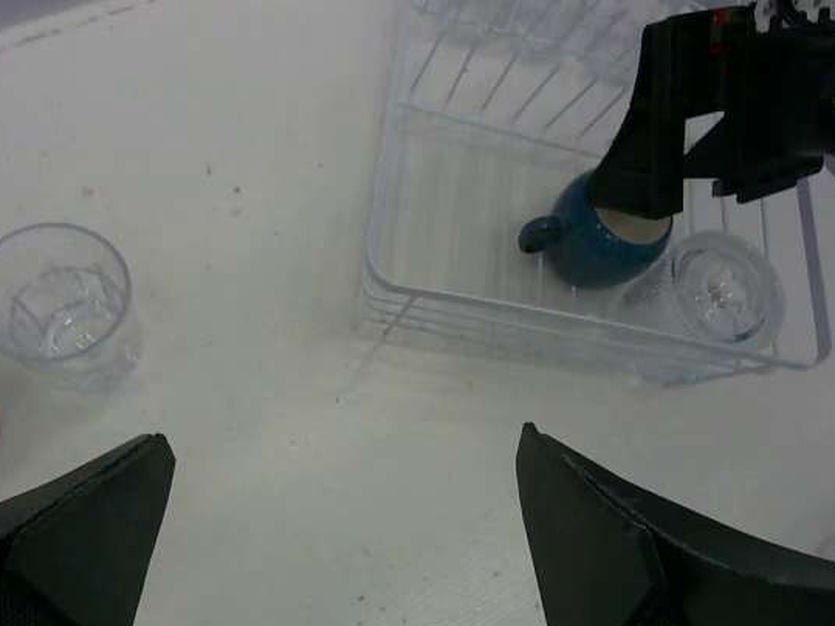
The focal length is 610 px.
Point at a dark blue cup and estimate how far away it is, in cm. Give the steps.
Pixel: (597, 248)
Edge pixels: (552, 212), (648, 267)
Span in pixels = √((648 − 552)² + (267 − 212)²) = 111 px
Physical span ≈ 7.9 cm
Depth = focal length × physical span / span in pixels = 610 × 7.9 / 111 = 43.4 cm
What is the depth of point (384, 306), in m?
0.458
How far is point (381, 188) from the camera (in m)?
0.482
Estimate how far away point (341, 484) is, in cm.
41.3
